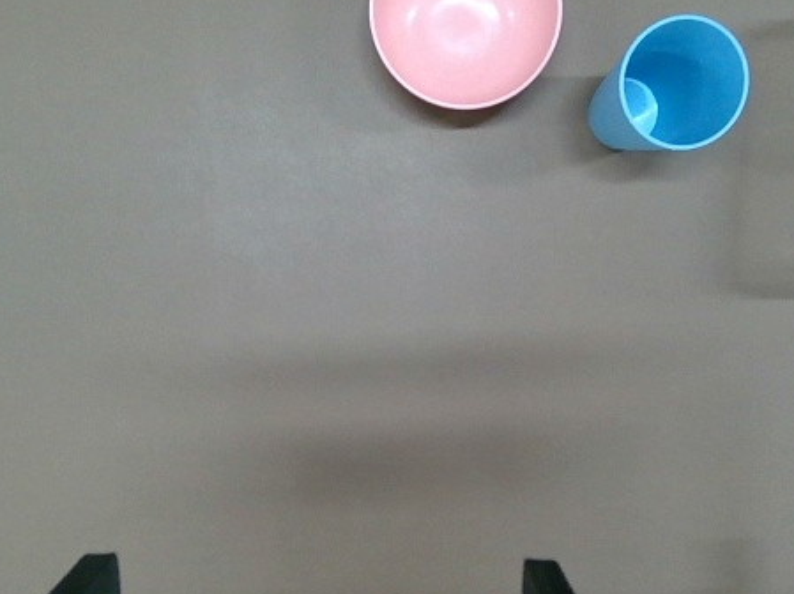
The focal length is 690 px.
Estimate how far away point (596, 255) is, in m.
0.548
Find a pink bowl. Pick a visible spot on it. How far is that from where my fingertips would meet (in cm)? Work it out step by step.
Where the fingertips would meet: at (327, 573), depth ≈ 16.4 cm
Pink bowl: at (464, 4), depth ≈ 50.9 cm
Ahead = object depth − fingertip depth = 50.9 − 16.4 = 34.5 cm
Right of the fingertips ≈ 7.9 cm
Down from the fingertips ≈ -29.9 cm
Straight-line distance = √(ahead² + right² + down²) = √(34.5² + 7.9² + (-29.9)²) = 46.3 cm
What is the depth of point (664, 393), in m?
0.561
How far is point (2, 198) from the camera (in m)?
0.539
